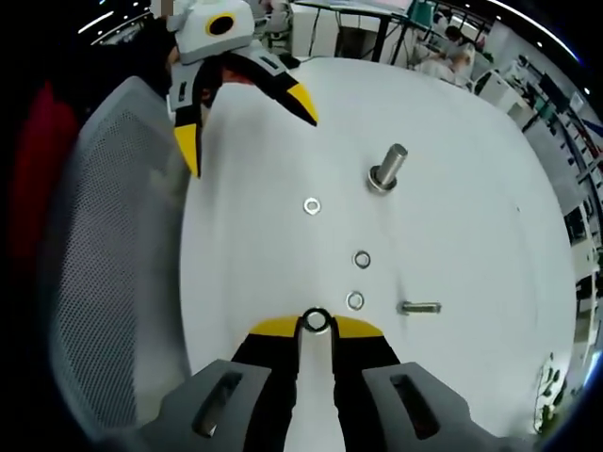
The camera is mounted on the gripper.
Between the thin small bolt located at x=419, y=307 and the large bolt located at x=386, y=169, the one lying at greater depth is the large bolt.
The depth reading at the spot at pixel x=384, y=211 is 22 cm.
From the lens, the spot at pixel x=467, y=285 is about 19 cm away.
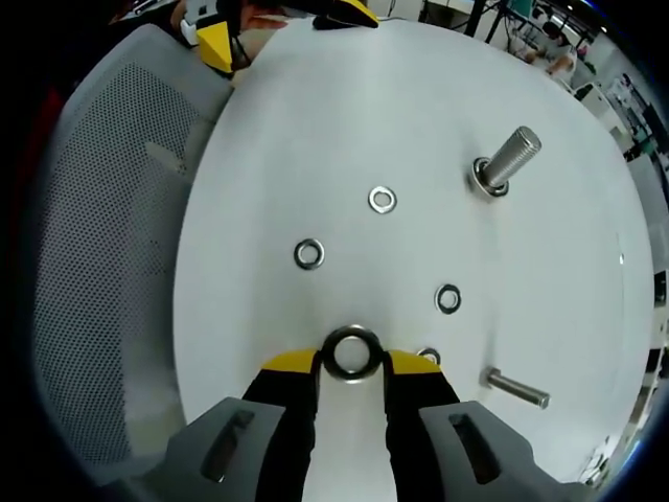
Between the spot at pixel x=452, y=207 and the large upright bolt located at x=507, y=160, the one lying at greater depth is the spot at pixel x=452, y=207.
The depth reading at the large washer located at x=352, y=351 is 12 cm.
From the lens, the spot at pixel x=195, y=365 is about 12 cm away.
